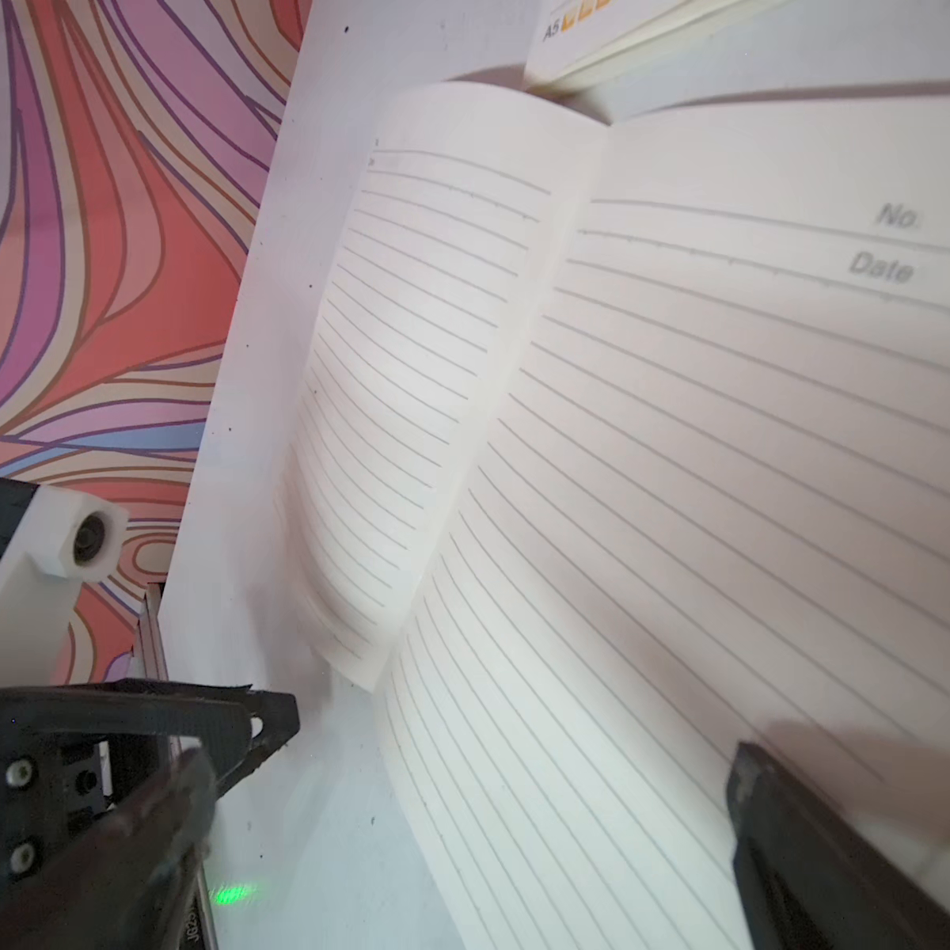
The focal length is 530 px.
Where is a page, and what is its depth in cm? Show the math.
Position in the image: (480, 160)
Edges: (300, 607), (511, 91)
Size in pixels = √((511 − 300)² + (607 − 91)²) = 557 px
Actual size ≈ 23.2 cm
Distance = focal length × actual size ÷ size in pixels = 530 × 23.2 ÷ 557 = 22.1 cm
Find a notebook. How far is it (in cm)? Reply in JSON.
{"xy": [777, 437], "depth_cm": 11.0}
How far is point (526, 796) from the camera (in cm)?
14.7
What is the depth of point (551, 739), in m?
0.143
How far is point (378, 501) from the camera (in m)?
0.226
